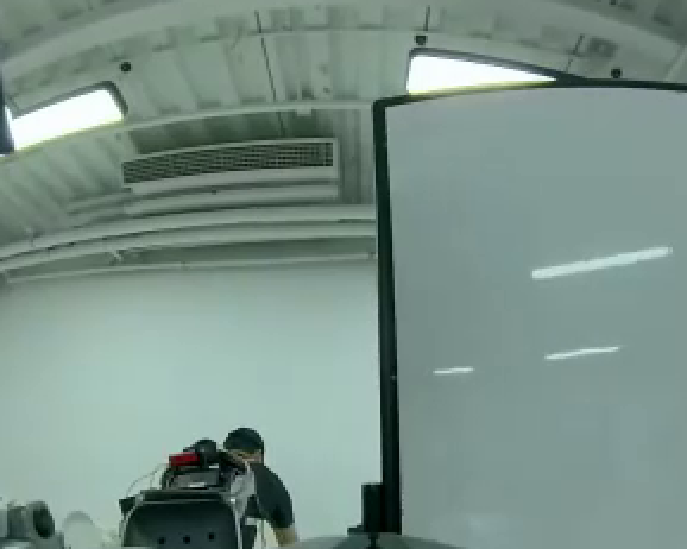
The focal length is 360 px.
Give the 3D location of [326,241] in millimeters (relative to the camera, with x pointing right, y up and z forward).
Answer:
(-124, 249, 2713)

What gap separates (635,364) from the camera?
1.013ft

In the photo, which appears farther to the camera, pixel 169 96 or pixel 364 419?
pixel 364 419

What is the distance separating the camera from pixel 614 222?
38.9 centimetres

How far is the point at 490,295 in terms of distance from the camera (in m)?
0.39

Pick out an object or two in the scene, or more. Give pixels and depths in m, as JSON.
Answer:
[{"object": "whiteboard", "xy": [681, 398], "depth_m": 0.276}]

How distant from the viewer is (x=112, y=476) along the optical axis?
2153mm

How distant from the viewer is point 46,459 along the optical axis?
2.19 meters

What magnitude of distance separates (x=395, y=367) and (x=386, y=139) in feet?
1.16

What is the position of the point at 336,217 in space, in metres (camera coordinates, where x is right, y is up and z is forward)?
(-0.045, 0.355, 2.267)

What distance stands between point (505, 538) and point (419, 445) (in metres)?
0.13

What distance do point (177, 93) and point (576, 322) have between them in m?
2.19

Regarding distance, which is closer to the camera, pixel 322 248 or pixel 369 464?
pixel 369 464

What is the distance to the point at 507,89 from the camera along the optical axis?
54.2 centimetres

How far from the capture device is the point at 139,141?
2.16m

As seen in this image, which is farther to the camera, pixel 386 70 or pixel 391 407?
pixel 386 70

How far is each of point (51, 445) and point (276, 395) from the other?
196.8 cm

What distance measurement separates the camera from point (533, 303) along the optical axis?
0.37 metres
